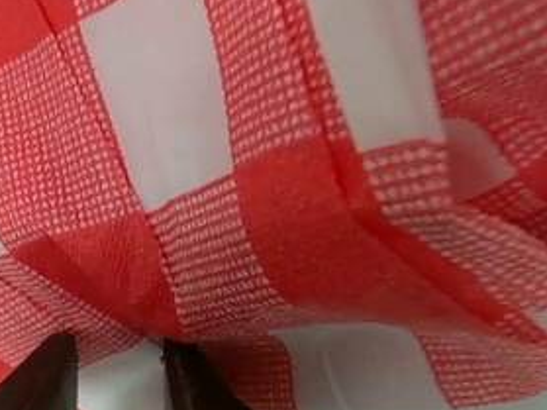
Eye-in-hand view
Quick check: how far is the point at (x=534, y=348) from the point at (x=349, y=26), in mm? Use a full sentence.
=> The direct distance between the point at (x=534, y=348) and the point at (x=349, y=26) works out to 53 millimeters.
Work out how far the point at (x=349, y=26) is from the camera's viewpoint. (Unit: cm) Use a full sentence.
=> The estimated depth of the point at (x=349, y=26) from the camera is 10.1 centimeters.
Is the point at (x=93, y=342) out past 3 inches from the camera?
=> Yes.
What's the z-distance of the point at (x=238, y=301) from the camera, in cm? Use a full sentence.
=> From the viewpoint of this photo, the point at (x=238, y=301) is 12.3 centimeters away.
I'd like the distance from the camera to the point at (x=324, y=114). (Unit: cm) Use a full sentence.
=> The camera sees the point at (x=324, y=114) at a depth of 10.6 centimeters.
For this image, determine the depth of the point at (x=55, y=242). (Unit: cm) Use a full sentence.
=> The range from the camera to the point at (x=55, y=242) is 13.5 centimeters.
